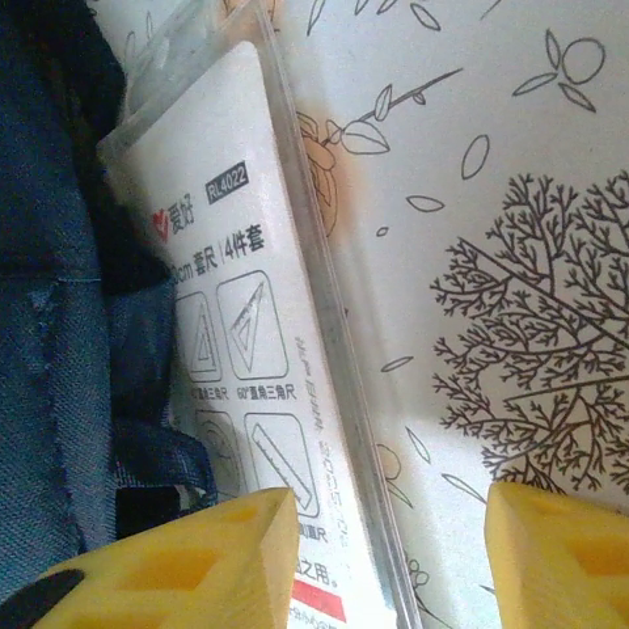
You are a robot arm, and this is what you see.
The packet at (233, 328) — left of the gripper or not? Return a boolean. true
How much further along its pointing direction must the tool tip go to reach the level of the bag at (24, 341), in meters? 0.036 m
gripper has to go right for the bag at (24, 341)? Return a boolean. false
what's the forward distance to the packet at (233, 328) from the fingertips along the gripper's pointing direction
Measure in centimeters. 5.1 cm
